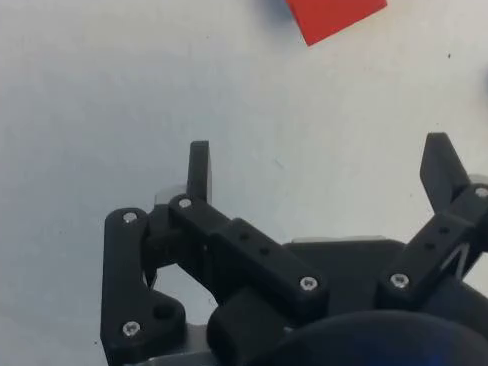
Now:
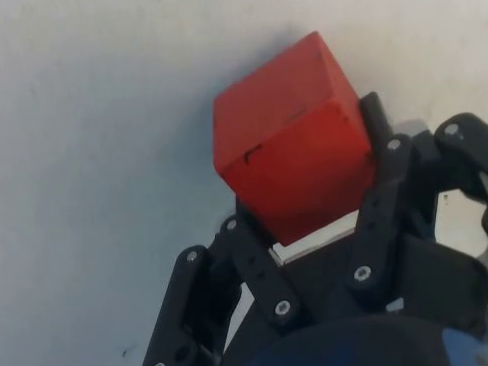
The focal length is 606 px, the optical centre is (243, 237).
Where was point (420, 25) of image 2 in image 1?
out of view
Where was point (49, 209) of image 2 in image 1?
[148, 49]
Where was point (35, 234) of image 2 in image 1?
[133, 72]
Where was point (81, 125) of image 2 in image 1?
out of view
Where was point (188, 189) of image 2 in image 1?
[255, 38]
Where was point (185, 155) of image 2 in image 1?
[257, 6]
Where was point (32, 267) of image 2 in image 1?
[125, 104]
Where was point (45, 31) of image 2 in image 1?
out of view
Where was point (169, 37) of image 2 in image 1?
out of view
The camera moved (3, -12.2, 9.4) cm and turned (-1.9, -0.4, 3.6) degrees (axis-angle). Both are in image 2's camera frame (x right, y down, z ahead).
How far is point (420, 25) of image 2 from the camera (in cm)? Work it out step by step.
Match in image 1: out of view, so can't triangulate
Depth by eye ≈ 25.2 cm
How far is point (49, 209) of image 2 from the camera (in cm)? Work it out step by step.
Match in image 1: (148, 49)
Lens distortion: small
Corrected for the turn = (148, 49) rotated by (1.9, 0.4, -3.6) degrees = (139, 33)
Parallax in y = 33 - 209 = -176 px
Pixels from centre = 33 - 237 = -204 px
Depth = (focal length · move down - pixels from centre · move ahead) / parallax = (606 · (-12.2) - (-204) · 9.4) / (-176) = (-7393.2 - (-1917.6)) / (-176) = -5475.6 / (-176) = 31.1 cm
